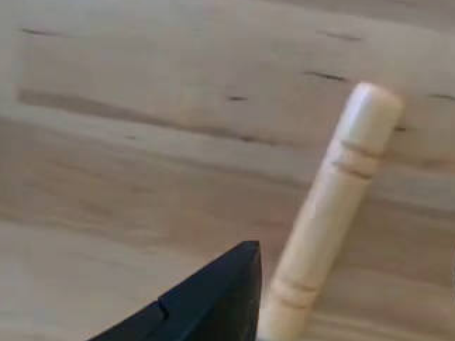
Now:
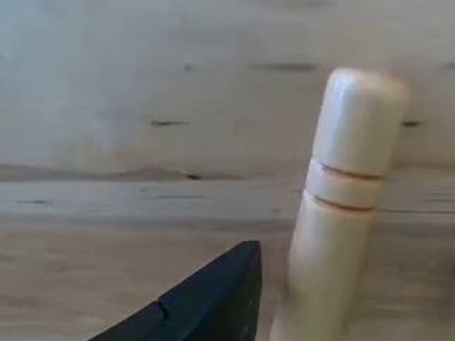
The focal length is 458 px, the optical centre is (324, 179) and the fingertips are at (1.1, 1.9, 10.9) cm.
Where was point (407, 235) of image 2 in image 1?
[386, 207]
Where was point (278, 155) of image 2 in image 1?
[307, 134]
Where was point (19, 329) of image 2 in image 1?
[87, 230]
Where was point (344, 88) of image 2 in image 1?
[363, 95]
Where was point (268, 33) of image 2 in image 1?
[320, 52]
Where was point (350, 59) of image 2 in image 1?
[370, 78]
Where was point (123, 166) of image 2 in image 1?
[199, 123]
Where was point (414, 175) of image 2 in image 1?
[398, 165]
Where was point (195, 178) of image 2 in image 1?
[245, 140]
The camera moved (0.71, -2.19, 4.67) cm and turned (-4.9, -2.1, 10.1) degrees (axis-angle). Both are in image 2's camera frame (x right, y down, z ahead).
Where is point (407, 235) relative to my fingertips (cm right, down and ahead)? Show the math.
Same point in image 1: (386, 207)
Lens distortion: small
Corrected for the turn = (386, 207) rotated by (4.9, 2.1, -10.1) degrees = (404, 155)
Disparity in y = 155 − 235 = -80 px
Pixels from centre = 155 − 179 = -24 px
Depth = (focal length × move down − pixels from centre × move ahead) ÷ disparity = (458 × (-2.19) − (-24) × 4.67) ÷ (-80) = (-1003.02 − (-112.08)) ÷ (-80) = -890.94 ÷ (-80) = 11.1 cm
Right of the camera = (x − centre x) × depth ÷ focal length = (407 − 324) × 11.1 ÷ 458 = 2.0 cm
Down from the camera = (y − centre y) × depth ÷ focal length = (235 − 179) × 11.1 ÷ 458 = 1.4 cm
From the fingertips = (right, down, depth) − fingertips = (2.0, 1.4, 11.1) − (1.1, 1.9, 10.9) = (0.9, -0.5, 0.2) cm
Between the fingers? yes
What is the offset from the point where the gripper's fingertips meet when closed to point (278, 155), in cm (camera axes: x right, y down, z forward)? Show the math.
Same point in image 1: (307, 134)
Lens distortion: small
Corrected for the turn = (307, 134) rotated by (4.9, 2.1, -10.1) degrees = (312, 97)
Disparity in y = 97 − 155 = -58 px
Pixels from centre = 97 − 179 = -82 px
Depth = (focal length × move down − pixels from centre × move ahead) ÷ disparity = (458 × (-2.19) − (-82) × 4.67) ÷ (-58) = (-1003.02 − (-382.94)) ÷ (-58) = -620.08 ÷ (-58) = 10.7 cm
Right of the camera = (x − centre x) × depth ÷ focal length = (278 − 324) × 10.7 ÷ 458 = -1.1 cm
Down from the camera = (y − centre y) × depth ÷ focal length = (155 − 179) × 10.7 ÷ 458 = -0.6 cm
From the fingertips = (right, down, depth) − fingertips = (-1.1, -0.6, 10.7) − (1.1, 1.9, 10.9) = (-2.2, -2.5, -0.2) cm
Between the fingers? no
